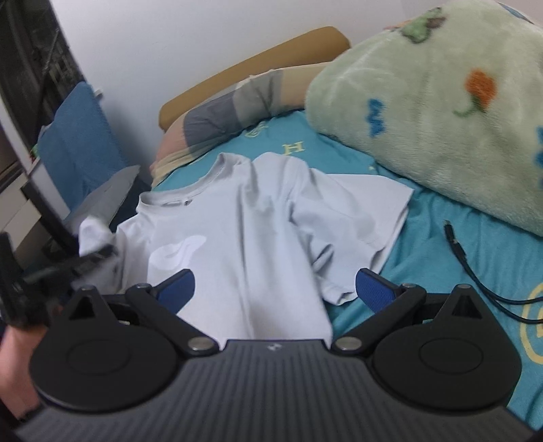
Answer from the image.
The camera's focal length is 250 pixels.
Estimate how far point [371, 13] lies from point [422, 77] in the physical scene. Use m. 0.937m or so.
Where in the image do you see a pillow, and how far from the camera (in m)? [238, 102], 0.637m
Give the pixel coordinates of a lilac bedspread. I can't find the lilac bedspread in this picture.
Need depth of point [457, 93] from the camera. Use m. 0.186m from the camera.
